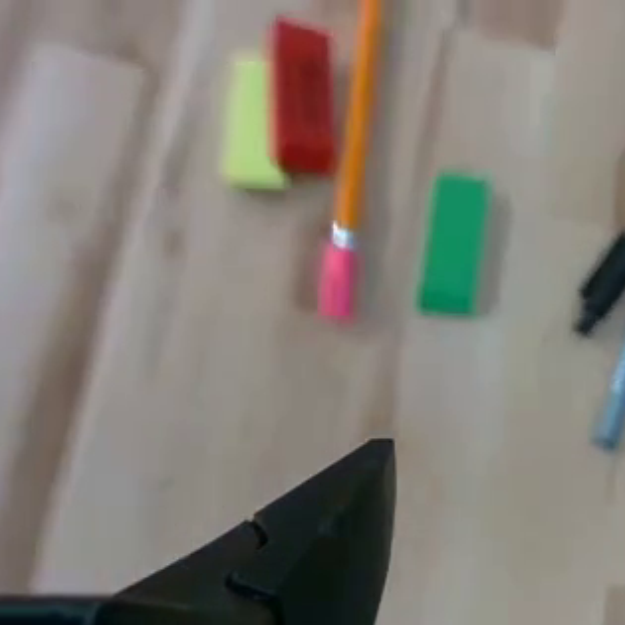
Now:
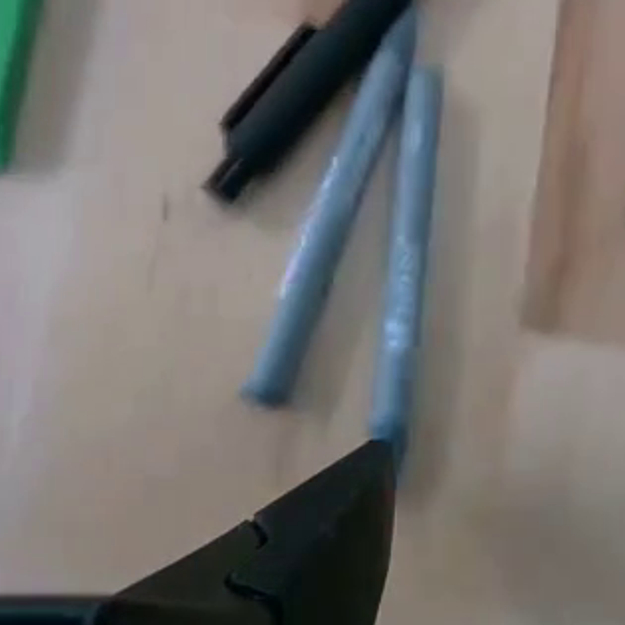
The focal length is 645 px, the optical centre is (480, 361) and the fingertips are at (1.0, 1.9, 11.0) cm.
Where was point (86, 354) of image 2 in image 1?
[510, 417]
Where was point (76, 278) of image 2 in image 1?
[505, 376]
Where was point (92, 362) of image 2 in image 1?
[513, 422]
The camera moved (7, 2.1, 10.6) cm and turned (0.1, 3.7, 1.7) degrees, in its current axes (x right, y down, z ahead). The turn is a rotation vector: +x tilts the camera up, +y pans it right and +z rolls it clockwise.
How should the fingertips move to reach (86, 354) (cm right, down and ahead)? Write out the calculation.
Match in image 1: (510, 417)
Lens distortion: small
Without the rotation = (510, 417) rotated by (-0.1, -3.7, -1.7) degrees = (470, 418)
Shift in x = 470 - 86 = 384 px
Pixels from centre = 470 - 480 = -10 px
Depth = (focal length × move right - pixels from centre × move ahead) / shift = (645 × 7 - (-10) × 10.6) / 384 = (4515 - (-106)) / 384 = 4621 / 384 = 12.0 cm
Right of the camera = (x - centre x) × depth / focal length = (86 - 480) × 12.0 / 645 = -7.3 cm
Down from the camera = (y - centre y) × depth / focal length = (354 - 361) × 12.0 / 645 = -0.1 cm
Offset = (right, down, depth) - fingertips = (-7.3, -0.1, 12.0) - (1.0, 1.9, 11.0) = (-8.3, -2.0, 1.0) cm
Would closing now pinch that exact spot? no
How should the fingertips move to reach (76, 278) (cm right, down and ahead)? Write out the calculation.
Match in image 1: (505, 376)
Lens distortion: small
Without the rotation = (505, 376) rotated by (-0.1, -3.7, -1.7) degrees = (464, 377)
Shift in x = 464 - 76 = 388 px
Pixels from centre = 464 - 480 = -16 px
Depth = (focal length × move right - pixels from centre × move ahead) / shift = (645 × 7 - (-16) × 10.6) / 388 = (4515 - (-169.6)) / 388 = 4684.6 / 388 = 12.1 cm
Right of the camera = (x - centre x) × depth / focal length = (76 - 480) × 12.1 / 645 = -7.6 cm
Down from the camera = (y - centre y) × depth / focal length = (278 - 361) × 12.1 / 645 = -1.6 cm
Offset = (right, down, depth) - fingertips = (-7.6, -1.6, 12.1) - (1.0, 1.9, 11.0) = (-8.6, -3.5, 1.1) cm
Would closing now pinch that exact spot? no
